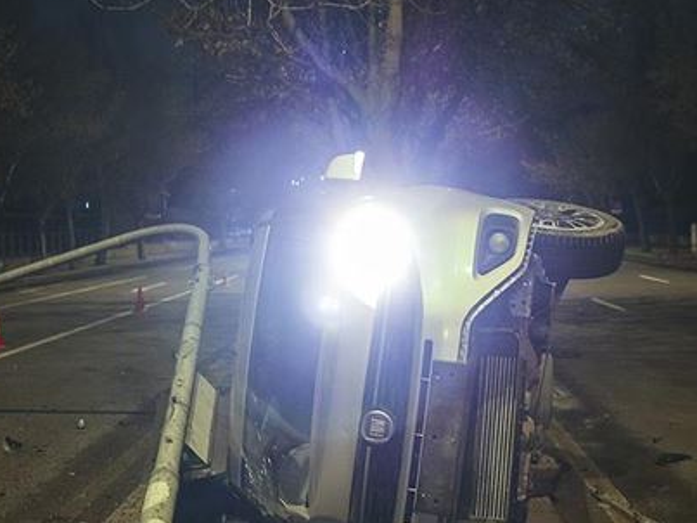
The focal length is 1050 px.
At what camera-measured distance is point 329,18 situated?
1943 cm

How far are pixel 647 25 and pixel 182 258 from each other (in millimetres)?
28242

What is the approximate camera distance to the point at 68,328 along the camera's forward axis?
1896cm

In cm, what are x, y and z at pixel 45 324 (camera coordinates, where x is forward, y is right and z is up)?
(1970, -572, -120)

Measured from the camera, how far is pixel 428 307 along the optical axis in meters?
3.84

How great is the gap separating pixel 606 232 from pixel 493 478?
1.71 m

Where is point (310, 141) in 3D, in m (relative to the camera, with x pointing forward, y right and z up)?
(34.58, -1.25, 3.93)

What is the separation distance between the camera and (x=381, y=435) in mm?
3736

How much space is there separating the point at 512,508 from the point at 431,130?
2033 centimetres

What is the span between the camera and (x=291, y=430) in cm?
443

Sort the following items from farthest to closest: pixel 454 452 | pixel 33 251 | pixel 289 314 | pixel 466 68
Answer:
pixel 33 251 > pixel 466 68 > pixel 289 314 > pixel 454 452

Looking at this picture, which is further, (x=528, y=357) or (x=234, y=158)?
(x=234, y=158)

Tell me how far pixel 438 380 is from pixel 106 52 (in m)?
53.2

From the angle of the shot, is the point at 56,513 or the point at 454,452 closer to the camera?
the point at 454,452

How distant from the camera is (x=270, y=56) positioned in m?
18.1

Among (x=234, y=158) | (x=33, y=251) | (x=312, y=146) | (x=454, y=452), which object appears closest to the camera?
(x=454, y=452)

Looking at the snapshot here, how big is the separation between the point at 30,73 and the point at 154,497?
40.1 meters

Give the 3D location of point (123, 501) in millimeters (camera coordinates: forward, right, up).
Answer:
(6898, -1499, -1597)

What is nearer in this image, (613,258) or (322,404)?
(322,404)

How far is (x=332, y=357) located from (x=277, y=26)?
14.4m

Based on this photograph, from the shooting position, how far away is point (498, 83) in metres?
23.7

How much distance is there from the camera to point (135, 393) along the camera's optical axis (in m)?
11.4

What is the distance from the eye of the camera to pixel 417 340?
3808 millimetres
